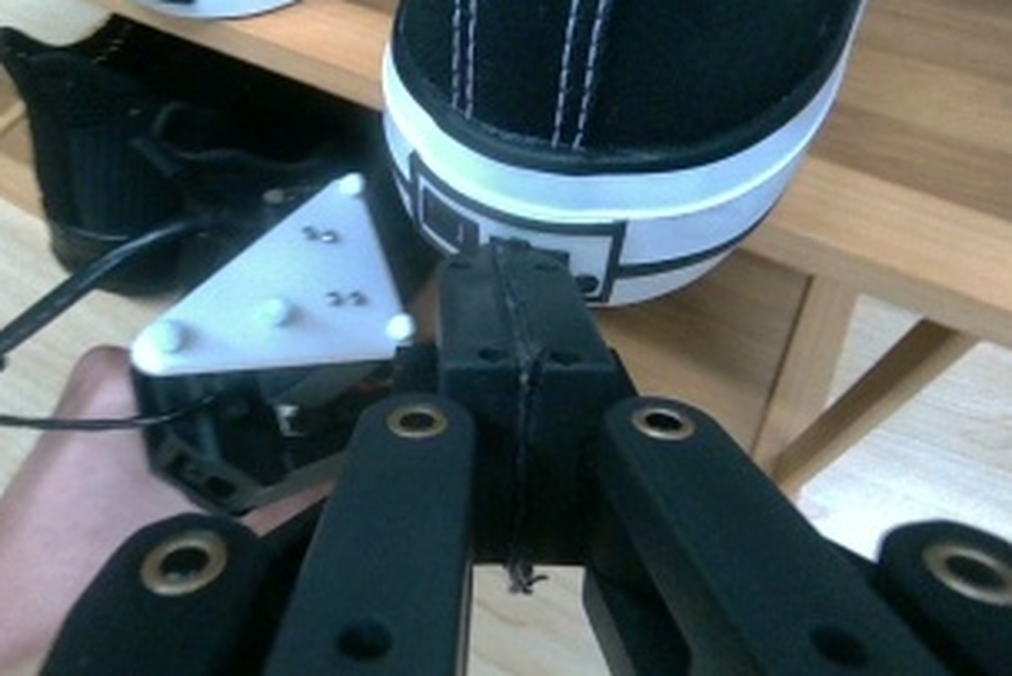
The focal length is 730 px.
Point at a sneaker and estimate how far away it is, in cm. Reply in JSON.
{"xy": [630, 14], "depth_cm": 10.3}
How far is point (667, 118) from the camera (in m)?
0.111
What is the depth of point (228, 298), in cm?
16.4
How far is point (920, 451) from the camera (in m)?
0.295
